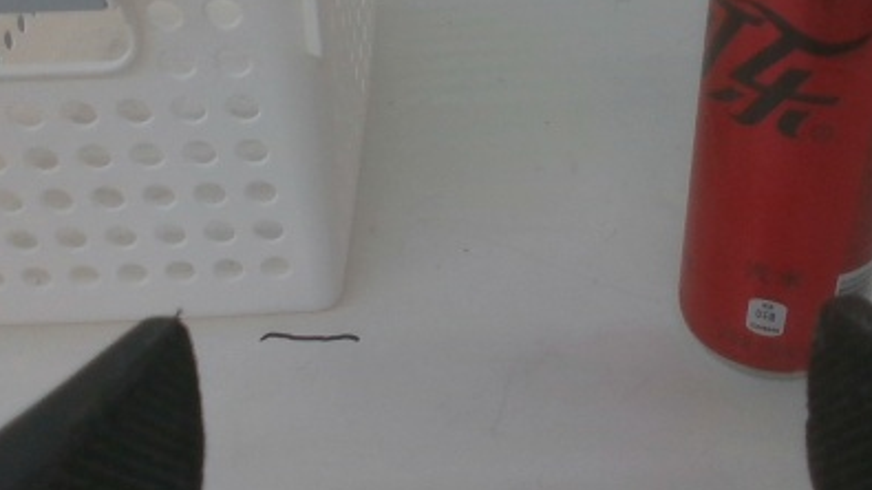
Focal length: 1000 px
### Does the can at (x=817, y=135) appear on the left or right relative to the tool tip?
Right

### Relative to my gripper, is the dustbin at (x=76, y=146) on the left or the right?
Left

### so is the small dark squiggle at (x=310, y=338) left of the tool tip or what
Yes

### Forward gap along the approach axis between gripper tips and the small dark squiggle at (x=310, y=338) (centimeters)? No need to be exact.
18 cm

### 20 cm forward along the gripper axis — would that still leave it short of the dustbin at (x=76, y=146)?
No

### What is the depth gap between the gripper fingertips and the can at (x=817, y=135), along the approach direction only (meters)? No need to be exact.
0.13 m

